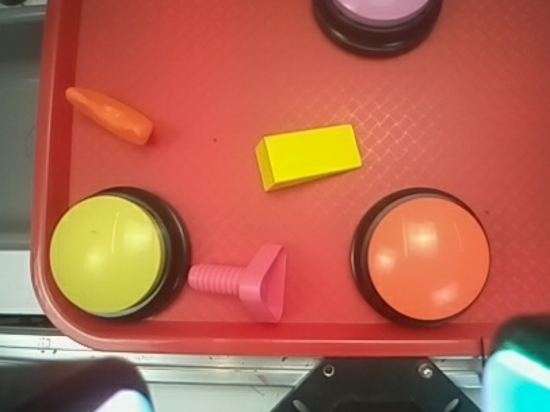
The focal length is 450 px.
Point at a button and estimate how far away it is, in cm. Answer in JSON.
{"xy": [424, 256], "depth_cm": 26.7}
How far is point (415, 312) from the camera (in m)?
0.271
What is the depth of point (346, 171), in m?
0.302
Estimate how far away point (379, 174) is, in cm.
30.5
